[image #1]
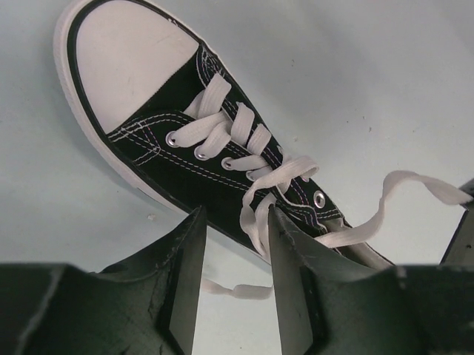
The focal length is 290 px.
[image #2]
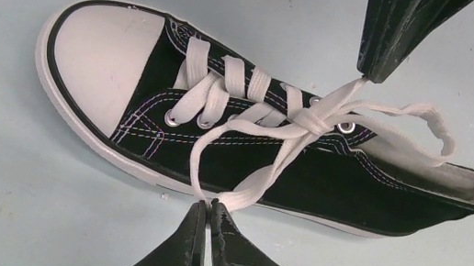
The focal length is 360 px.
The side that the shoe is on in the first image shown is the left.
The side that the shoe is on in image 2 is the left.
